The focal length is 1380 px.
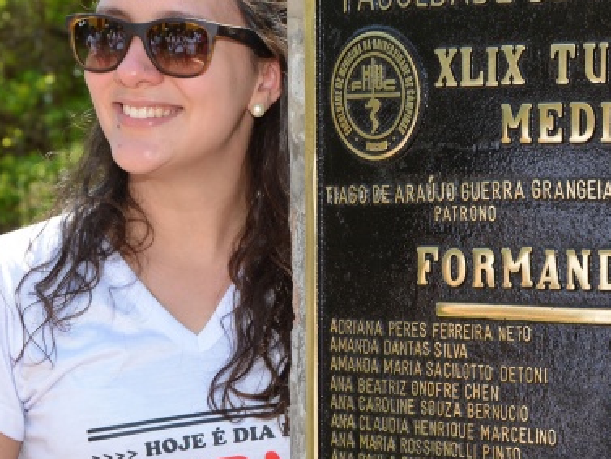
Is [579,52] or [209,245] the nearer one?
[579,52]

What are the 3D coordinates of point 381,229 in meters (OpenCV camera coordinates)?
(0.12, 0.00, 2.14)

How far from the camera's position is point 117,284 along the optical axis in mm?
2425

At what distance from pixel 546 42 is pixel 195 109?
2.16 feet

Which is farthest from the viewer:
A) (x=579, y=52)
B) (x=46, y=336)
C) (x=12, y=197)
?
(x=12, y=197)

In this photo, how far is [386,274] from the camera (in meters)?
2.14

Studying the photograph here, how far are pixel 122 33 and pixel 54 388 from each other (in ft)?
1.99

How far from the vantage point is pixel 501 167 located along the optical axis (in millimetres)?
2041

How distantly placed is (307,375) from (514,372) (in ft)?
1.19

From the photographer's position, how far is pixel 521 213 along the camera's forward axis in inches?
79.8

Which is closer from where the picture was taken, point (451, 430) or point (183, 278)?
point (451, 430)

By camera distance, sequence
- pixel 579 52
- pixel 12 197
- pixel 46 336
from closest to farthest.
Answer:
pixel 579 52 < pixel 46 336 < pixel 12 197

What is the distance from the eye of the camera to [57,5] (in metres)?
6.84

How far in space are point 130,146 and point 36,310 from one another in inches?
12.5

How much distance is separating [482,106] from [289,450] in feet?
2.37

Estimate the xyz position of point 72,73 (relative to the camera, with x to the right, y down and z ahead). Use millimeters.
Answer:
(-1159, -773, 6883)

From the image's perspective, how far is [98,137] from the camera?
2.62 metres

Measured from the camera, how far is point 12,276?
2.35 metres

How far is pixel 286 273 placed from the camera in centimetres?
245

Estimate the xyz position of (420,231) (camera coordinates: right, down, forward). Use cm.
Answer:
(18, 0, 211)

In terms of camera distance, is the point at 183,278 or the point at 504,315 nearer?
the point at 504,315

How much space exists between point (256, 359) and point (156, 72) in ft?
1.71

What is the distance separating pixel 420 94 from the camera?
210 cm
